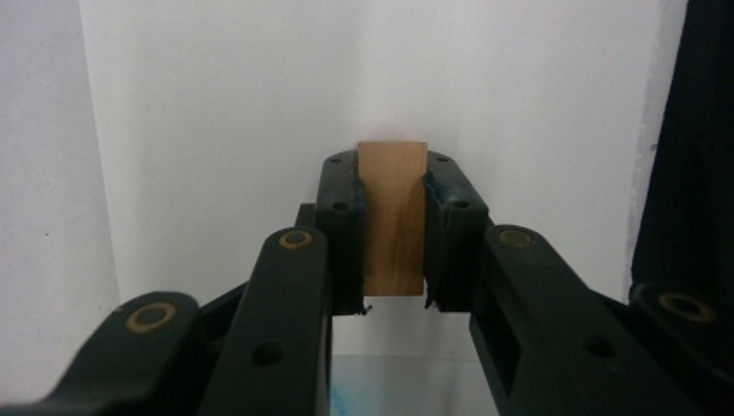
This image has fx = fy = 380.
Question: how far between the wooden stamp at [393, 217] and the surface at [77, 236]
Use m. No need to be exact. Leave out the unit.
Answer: 0.09

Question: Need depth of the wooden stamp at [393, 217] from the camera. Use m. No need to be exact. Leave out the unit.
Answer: 0.09

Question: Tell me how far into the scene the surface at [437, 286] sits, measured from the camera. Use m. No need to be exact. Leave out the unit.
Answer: 0.09

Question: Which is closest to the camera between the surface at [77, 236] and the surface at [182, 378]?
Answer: surface at [182, 378]

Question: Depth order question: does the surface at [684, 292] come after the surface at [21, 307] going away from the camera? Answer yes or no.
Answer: No

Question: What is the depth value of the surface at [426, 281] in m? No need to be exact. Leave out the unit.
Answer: 0.10

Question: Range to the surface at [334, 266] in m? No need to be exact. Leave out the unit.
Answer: 0.08

